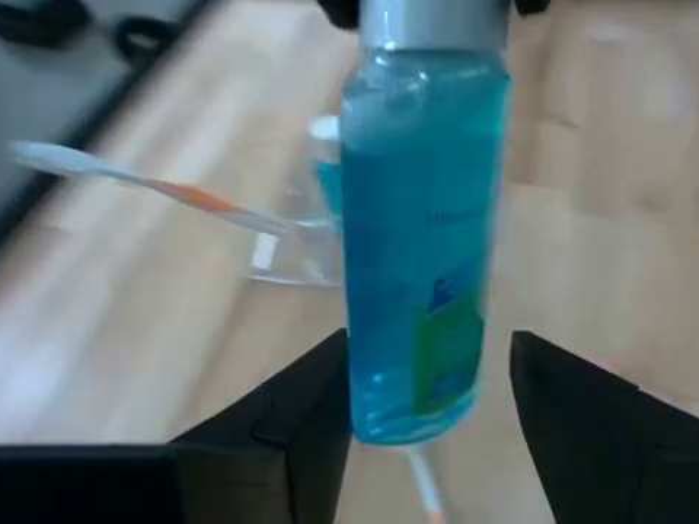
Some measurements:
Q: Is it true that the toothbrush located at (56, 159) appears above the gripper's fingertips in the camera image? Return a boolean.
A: True
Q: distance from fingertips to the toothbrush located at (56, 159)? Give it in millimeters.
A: 211 millimeters
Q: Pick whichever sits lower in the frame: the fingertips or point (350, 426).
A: Point (350, 426)
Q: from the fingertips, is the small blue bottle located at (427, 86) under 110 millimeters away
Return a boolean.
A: True
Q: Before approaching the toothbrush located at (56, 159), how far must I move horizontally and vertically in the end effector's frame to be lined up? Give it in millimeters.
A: Left 167 millimeters and up 28 millimeters
